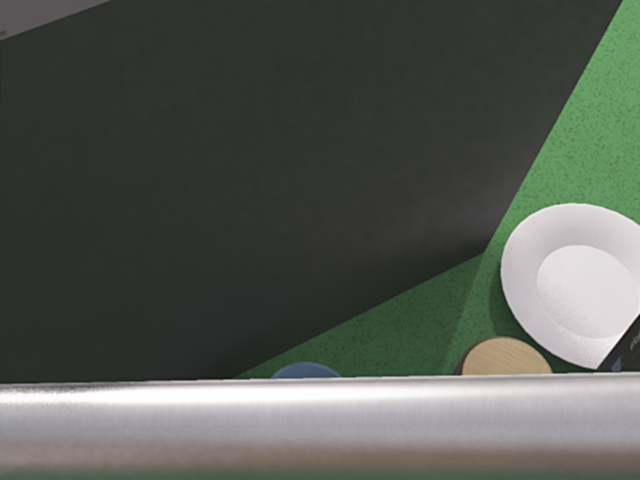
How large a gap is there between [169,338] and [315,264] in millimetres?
126

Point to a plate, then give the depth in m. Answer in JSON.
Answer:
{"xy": [574, 279], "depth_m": 1.325}

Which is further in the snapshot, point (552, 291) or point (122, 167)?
point (552, 291)

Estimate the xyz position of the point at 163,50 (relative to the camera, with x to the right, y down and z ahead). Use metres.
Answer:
(-0.079, -0.095, 0.747)

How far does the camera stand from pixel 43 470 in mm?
615

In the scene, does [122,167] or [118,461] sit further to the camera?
[122,167]

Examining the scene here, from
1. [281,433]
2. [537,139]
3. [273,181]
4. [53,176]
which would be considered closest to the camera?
[281,433]

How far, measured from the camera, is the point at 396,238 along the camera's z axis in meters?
1.167

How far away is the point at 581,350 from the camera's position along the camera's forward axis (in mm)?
1279

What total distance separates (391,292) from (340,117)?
0.366 metres

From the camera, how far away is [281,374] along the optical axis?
3.722ft

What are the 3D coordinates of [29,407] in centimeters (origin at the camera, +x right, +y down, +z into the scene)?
(-12.1, 7.0, 61.9)

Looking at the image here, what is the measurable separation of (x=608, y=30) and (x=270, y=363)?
0.525 meters

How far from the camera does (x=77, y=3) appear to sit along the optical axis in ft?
2.234

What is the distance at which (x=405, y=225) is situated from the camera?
1.155 meters

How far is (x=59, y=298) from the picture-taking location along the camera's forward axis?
2.989ft

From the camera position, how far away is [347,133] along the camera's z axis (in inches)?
37.56

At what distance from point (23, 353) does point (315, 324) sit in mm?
334
